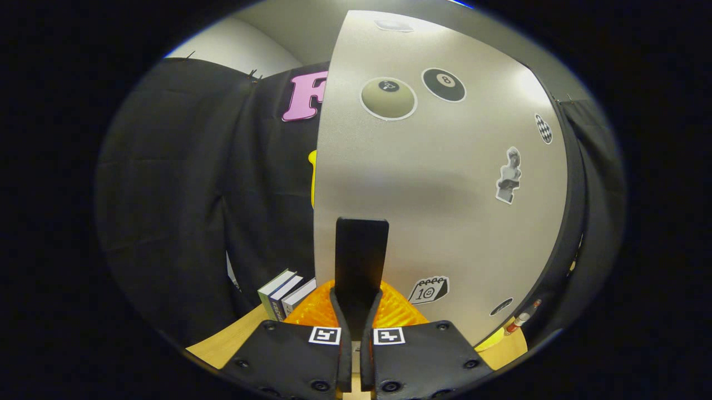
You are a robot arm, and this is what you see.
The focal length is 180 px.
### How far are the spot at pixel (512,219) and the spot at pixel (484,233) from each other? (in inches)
1.7 inches

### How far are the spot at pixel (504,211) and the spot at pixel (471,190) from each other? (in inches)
2.2 inches

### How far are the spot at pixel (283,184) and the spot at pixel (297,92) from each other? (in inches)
19.7 inches

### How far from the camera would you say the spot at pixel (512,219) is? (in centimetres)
14.8 centimetres

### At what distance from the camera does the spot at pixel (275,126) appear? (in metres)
0.661 metres

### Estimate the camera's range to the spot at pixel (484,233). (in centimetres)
15.0 centimetres

